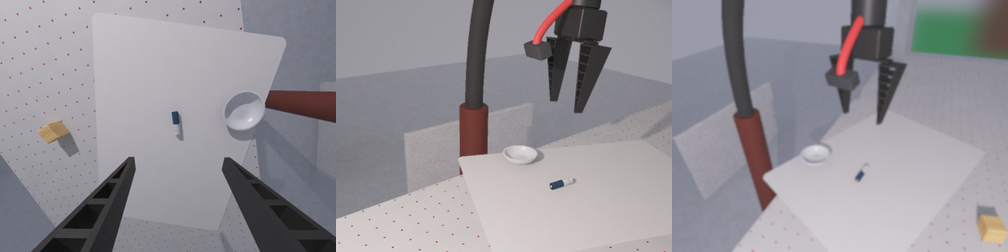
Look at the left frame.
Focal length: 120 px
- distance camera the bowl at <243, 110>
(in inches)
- 10.1 inches.
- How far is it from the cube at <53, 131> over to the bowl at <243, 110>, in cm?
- 41.0 centimetres.
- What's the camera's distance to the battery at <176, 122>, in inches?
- 10.3 inches.
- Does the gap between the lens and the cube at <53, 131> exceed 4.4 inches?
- Yes.
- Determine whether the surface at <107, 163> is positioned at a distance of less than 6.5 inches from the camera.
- No.
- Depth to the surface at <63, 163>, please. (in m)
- 0.330 metres.
